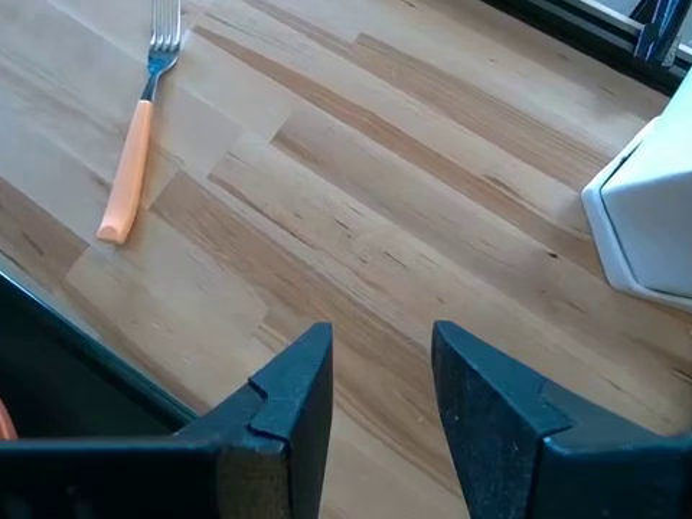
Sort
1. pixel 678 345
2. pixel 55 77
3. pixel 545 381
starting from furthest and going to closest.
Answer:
pixel 55 77, pixel 678 345, pixel 545 381

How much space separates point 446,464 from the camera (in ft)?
0.942

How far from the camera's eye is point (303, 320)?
313 millimetres

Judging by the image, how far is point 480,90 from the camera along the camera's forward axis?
0.339 m

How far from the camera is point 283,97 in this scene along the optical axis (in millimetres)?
350

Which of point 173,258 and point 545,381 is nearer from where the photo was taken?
point 545,381

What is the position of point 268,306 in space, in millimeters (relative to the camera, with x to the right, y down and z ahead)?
(-52, 32, 317)

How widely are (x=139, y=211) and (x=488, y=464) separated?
32.3 centimetres

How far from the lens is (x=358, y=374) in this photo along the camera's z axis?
30.3cm

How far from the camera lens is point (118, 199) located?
0.331 meters

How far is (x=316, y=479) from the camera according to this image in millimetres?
80

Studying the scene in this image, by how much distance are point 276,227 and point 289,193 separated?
0.026 meters

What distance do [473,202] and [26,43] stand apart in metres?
0.380

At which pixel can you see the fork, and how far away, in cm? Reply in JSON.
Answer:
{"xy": [136, 144], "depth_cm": 34.1}

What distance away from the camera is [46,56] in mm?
374

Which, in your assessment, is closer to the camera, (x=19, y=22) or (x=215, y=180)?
(x=215, y=180)

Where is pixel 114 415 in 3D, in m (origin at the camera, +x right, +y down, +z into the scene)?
(-0.153, 0.104, 0.307)

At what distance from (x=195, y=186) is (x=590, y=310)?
0.928ft
